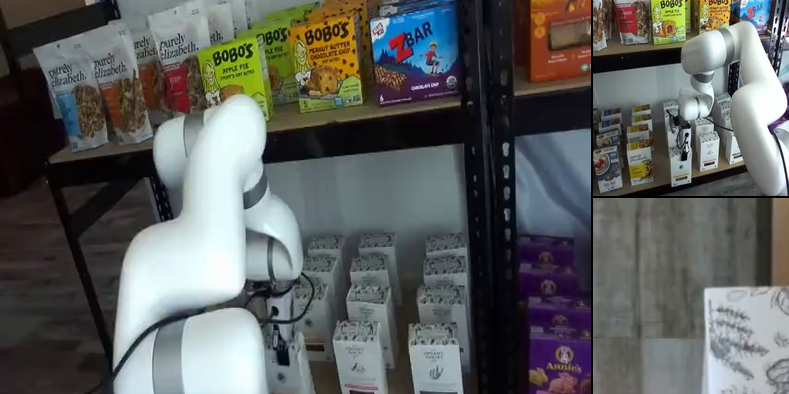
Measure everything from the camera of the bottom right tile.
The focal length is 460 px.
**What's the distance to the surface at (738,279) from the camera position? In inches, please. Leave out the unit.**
16.1

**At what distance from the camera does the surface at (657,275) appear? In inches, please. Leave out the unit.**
16.1

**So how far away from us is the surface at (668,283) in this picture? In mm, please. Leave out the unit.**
407

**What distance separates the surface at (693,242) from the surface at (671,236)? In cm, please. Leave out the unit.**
2.0

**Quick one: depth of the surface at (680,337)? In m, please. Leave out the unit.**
0.401

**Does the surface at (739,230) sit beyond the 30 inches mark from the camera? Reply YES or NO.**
NO

